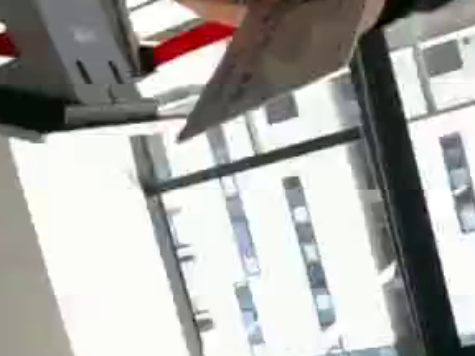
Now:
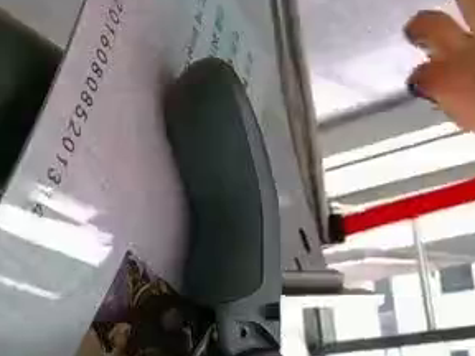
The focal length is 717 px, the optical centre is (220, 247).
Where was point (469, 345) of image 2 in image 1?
[296, 168]
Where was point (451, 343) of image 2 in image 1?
[277, 166]
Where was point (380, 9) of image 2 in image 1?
out of view
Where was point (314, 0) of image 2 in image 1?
out of view
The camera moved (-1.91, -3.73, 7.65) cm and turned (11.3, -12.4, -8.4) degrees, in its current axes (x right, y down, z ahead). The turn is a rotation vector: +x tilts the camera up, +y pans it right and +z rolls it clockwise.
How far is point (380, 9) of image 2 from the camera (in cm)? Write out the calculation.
Same point in image 1: out of view, so can't triangulate
Depth by eye ≈ 254.9 cm
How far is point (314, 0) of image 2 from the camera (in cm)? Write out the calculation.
Same point in image 1: out of view, so can't triangulate
Depth by eye ≈ 244.5 cm
